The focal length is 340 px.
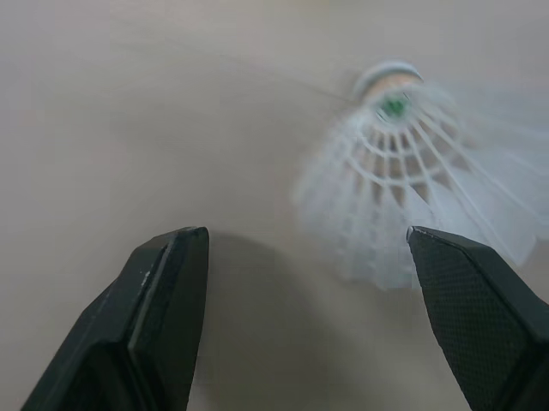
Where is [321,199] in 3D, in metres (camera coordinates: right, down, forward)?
(0.016, -0.003, 0.117)

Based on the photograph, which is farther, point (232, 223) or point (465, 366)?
point (232, 223)

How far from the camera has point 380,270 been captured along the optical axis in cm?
10.6

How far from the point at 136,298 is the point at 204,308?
32 mm

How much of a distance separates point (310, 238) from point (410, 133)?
5.3 centimetres

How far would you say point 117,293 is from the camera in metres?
0.062

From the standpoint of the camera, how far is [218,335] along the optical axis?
9.1 cm

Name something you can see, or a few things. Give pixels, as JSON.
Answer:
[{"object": "table", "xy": [129, 102]}]

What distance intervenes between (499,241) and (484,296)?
0.171ft

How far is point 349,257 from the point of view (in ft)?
0.354

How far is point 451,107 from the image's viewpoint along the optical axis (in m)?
0.130

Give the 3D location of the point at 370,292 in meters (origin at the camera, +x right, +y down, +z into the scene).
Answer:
(0.029, 0.026, 0.102)

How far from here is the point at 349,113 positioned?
135 mm

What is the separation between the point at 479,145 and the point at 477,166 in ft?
0.035

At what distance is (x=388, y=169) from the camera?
11.7 centimetres

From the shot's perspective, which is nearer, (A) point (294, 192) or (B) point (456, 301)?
(B) point (456, 301)

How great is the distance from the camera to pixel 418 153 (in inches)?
4.66

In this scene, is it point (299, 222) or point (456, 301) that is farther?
point (299, 222)
